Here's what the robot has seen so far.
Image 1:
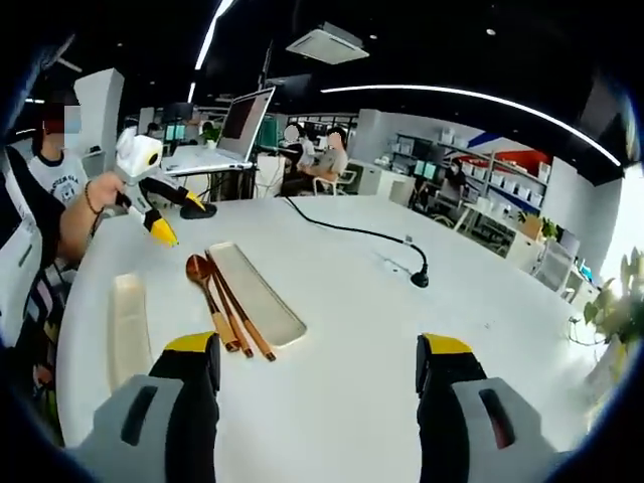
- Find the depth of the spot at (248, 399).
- Approximately 147 millimeters.
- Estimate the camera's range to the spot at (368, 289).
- Approximately 343 millimeters.
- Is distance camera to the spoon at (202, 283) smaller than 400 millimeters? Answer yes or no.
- Yes.
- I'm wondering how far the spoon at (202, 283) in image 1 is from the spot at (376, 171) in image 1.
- Approximately 3219 millimeters.
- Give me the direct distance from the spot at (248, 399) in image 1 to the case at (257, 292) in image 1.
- Approximately 159 millimeters.
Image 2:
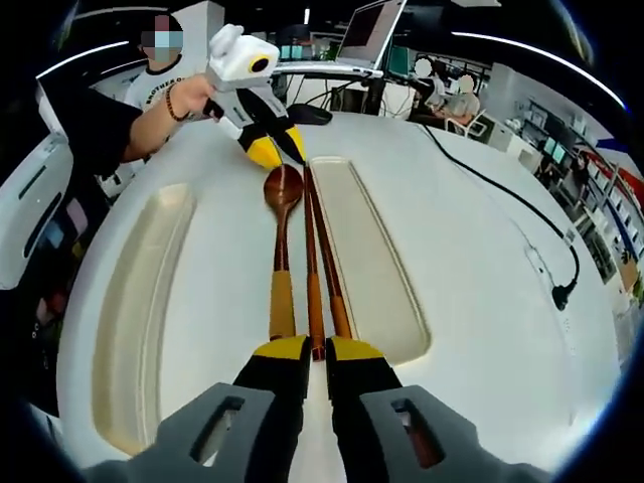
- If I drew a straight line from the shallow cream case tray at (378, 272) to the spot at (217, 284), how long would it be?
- Approximately 123 millimeters.
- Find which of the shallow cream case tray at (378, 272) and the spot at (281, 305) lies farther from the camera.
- The shallow cream case tray at (378, 272).
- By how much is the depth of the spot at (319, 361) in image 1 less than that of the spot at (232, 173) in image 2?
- 35 millimeters.
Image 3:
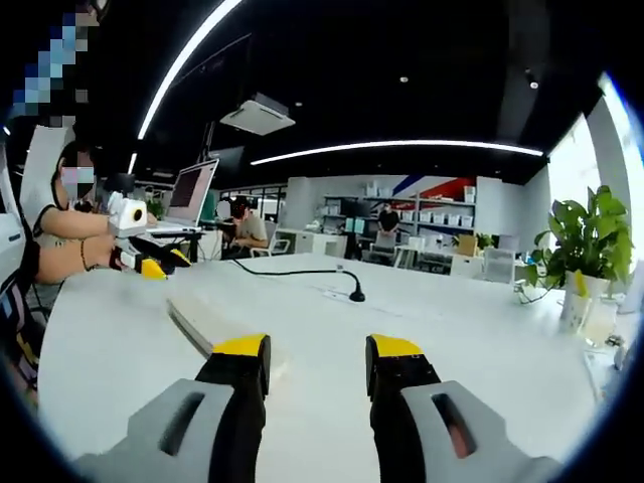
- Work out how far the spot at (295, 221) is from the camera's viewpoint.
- Approximately 5534 millimeters.
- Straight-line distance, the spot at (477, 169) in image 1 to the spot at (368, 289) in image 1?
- Approximately 4832 millimeters.
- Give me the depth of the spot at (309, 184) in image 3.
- Approximately 5634 millimeters.
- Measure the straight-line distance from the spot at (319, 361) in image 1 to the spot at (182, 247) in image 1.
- Approximately 320 millimeters.
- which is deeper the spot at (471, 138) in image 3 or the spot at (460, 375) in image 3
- The spot at (471, 138) in image 3.
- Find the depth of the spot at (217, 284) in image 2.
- Approximately 143 millimeters.
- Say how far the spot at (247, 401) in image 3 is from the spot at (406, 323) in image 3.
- Approximately 372 millimeters.
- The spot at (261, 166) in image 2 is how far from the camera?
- Approximately 252 millimeters.
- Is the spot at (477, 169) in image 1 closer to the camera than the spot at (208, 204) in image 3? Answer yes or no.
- No.
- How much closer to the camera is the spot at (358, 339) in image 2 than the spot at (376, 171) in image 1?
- 2960 millimeters.
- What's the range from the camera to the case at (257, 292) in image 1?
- Approximately 287 millimeters.
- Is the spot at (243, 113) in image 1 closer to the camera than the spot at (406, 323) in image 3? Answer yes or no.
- No.
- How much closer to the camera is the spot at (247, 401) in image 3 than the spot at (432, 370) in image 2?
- 47 millimeters.
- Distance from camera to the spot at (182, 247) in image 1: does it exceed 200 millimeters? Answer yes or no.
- Yes.
